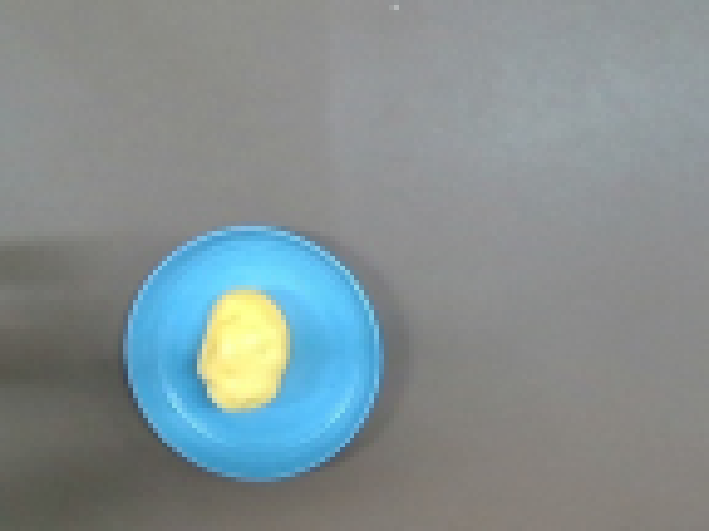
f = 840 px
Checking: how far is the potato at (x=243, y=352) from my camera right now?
Approximately 24 inches.
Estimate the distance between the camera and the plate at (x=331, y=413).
Maybe 26 inches.
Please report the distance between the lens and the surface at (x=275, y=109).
The depth is 26 inches.
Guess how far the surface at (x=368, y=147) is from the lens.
The camera is 26 inches from the surface at (x=368, y=147).
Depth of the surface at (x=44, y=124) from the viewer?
Its depth is about 27 inches.
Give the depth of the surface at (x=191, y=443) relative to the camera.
About 27 inches.
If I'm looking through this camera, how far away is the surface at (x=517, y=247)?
Its depth is about 25 inches.
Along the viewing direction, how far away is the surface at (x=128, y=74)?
Close to 26 inches.
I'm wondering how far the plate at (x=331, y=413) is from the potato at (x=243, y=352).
Roughly 4 inches in a straight line.
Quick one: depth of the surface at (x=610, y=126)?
That's 25 inches.
